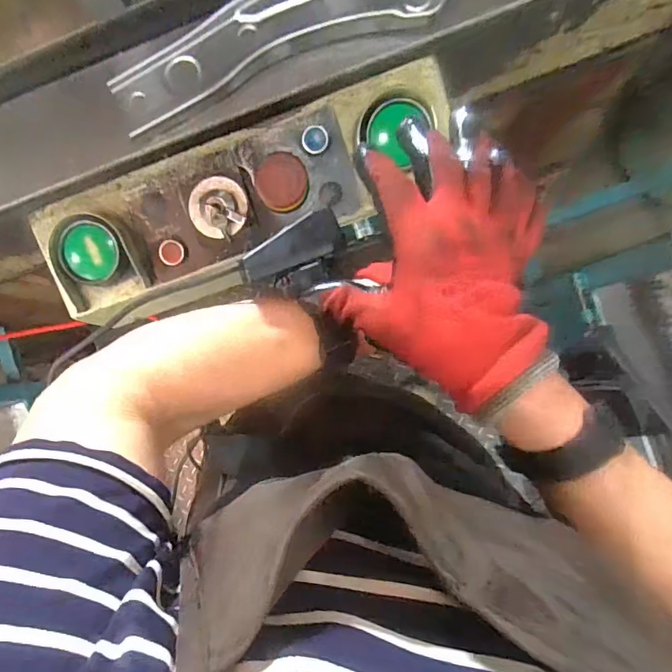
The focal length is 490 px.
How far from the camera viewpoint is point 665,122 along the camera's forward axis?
5.692 ft

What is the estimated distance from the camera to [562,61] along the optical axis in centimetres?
71.8

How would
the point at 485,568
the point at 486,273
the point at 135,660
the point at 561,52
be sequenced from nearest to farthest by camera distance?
the point at 135,660, the point at 485,568, the point at 486,273, the point at 561,52

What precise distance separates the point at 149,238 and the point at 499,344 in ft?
1.46

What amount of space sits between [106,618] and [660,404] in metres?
1.07

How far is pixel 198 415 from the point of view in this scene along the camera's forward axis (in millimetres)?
288

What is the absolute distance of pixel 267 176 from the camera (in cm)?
53.6

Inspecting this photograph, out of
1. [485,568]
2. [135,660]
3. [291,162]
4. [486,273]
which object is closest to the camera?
[135,660]

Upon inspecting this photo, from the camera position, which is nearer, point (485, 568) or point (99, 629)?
point (99, 629)

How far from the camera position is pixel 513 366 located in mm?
270

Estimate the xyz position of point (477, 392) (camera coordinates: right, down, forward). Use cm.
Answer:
(7.4, 3.1, 26.9)

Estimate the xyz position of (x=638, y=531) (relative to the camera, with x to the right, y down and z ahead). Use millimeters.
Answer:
(161, 107, 275)

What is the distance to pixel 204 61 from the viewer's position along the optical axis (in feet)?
1.79

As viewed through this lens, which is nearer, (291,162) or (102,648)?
(102,648)

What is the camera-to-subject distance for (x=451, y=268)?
272mm

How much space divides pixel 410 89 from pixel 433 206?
0.35 m

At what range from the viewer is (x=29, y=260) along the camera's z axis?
2.340 feet

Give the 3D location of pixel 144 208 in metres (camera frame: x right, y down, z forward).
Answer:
(-0.229, -0.149, 0.563)

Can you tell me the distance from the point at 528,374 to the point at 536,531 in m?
0.08

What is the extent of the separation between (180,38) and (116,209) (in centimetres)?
19.9

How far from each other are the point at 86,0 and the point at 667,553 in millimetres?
659

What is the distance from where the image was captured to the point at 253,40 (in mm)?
547
